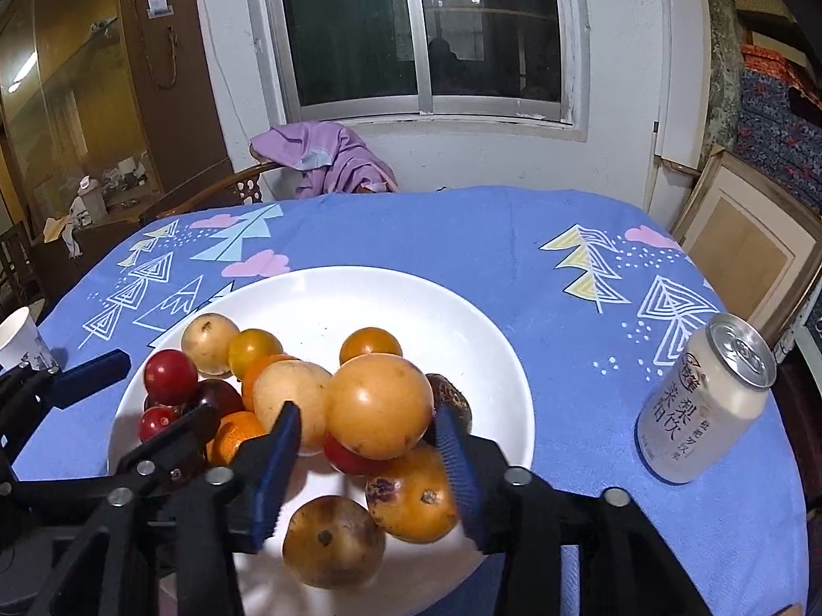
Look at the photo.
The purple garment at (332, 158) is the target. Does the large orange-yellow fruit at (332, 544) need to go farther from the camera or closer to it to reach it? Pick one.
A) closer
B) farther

B

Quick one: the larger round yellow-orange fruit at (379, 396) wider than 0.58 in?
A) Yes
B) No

A

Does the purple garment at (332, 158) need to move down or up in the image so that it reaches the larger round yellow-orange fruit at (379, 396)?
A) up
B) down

B

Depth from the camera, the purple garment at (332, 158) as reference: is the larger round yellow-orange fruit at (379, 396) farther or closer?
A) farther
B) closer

B

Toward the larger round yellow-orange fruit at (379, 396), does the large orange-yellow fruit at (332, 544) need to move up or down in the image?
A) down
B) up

B

